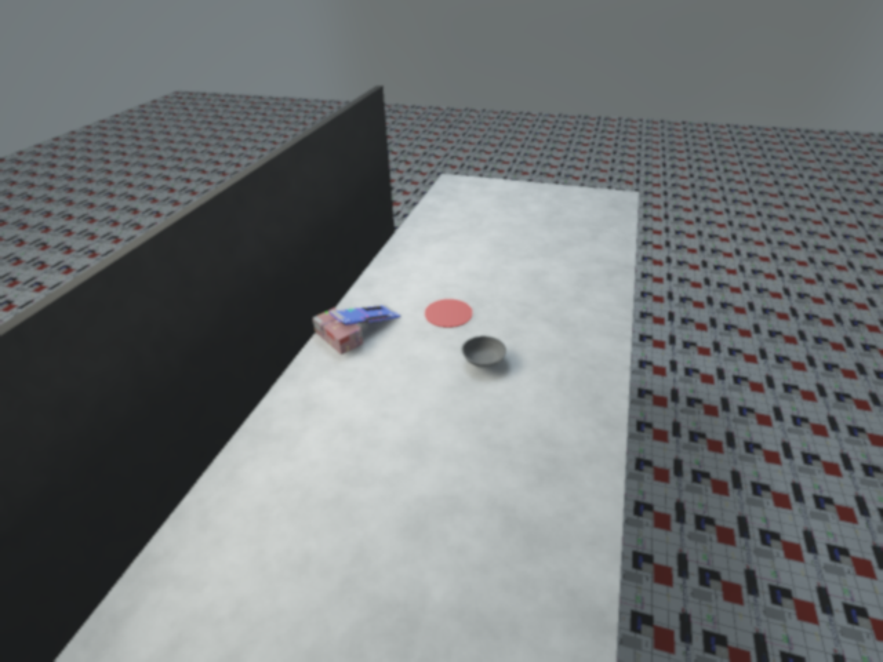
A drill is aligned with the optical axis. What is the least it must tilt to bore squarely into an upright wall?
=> 37°
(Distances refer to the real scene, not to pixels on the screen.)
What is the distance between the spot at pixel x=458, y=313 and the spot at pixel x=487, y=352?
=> 132 mm
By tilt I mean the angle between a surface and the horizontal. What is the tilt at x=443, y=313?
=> 0°
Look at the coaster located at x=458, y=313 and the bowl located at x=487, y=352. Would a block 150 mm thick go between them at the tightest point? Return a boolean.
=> False
